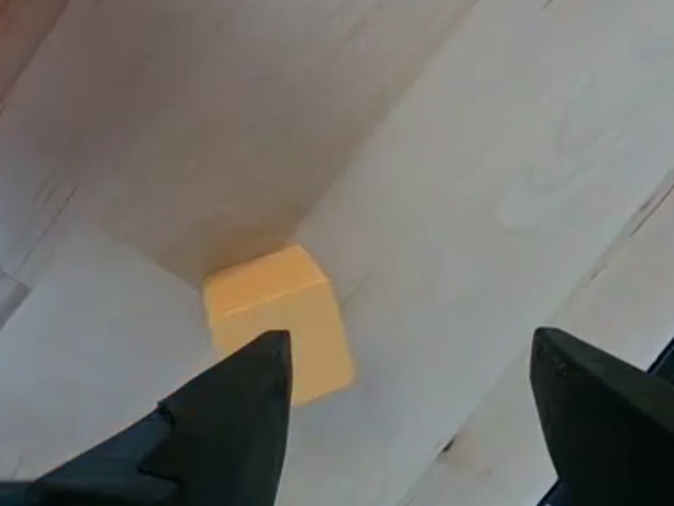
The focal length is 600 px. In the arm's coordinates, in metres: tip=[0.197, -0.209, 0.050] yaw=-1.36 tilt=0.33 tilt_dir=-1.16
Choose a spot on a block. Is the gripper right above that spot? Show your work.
Block: pixel (269, 295)
Where the gripper would land: (328, 261)
Gap right in the picture ≈ -0.022 m
Gap up in the picture ≈ 0.004 m
Picture right, in the arm's axes = (cos(yaw), sin(yaw)) = (cos(-1.36), sin(-1.36)) = (0.209, -0.978)
Picture up, in the arm's axes = (-sin(yaw), cos(yaw)) = (0.978, 0.209)
Move = gap right * picture right + gap up * picture up = -0.022 * (0.209, -0.978) + 0.004 * (0.978, 0.209) = (-0.001, 0.022) m
New position = tip + move = (0.197, -0.209) + (-0.001, 0.022) = (0.196, -0.187) m
Length of the move = sqrt((-0.001)^2 + 0.022^2) = 0.022 m
Lined up (within 0.02 m)? 0.022 >= 0.02, so no
